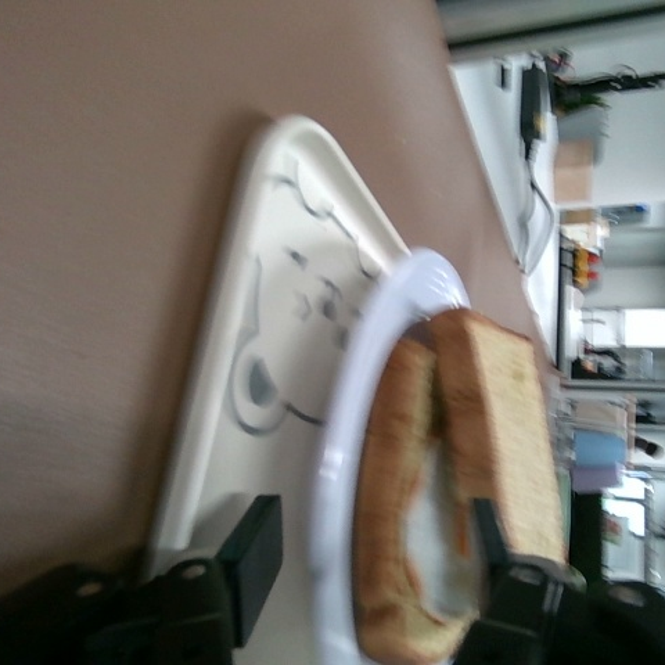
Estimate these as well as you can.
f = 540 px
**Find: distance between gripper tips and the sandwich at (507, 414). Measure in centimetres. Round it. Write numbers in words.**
Eight centimetres.

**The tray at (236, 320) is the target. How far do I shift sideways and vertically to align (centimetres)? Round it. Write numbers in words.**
Four centimetres left, then seven centimetres up.

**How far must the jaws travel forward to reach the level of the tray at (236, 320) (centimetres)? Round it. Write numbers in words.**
One centimetre.

